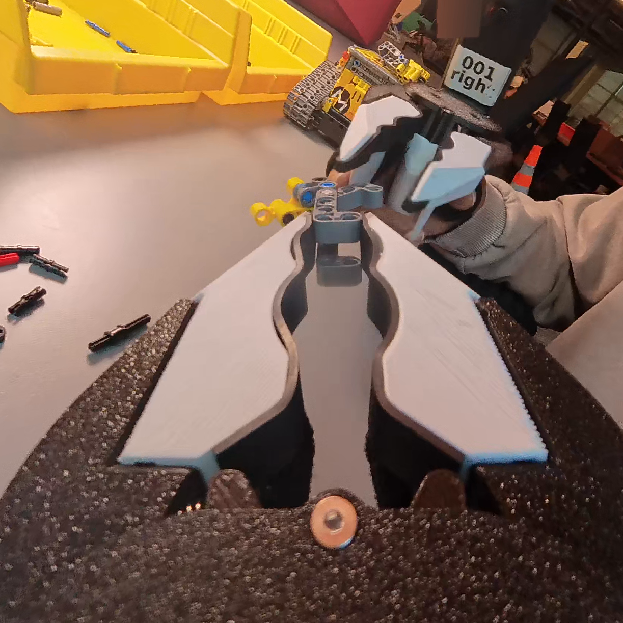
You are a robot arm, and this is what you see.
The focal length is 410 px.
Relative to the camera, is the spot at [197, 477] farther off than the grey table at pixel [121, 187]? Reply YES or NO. NO.
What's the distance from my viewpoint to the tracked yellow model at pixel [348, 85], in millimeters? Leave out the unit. 473
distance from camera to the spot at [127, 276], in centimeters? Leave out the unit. 23.4
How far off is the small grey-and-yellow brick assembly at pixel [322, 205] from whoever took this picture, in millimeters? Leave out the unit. 135
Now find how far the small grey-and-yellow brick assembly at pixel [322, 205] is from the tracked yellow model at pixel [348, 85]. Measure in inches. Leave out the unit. 16.6
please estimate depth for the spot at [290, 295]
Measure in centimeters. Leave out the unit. 10.1
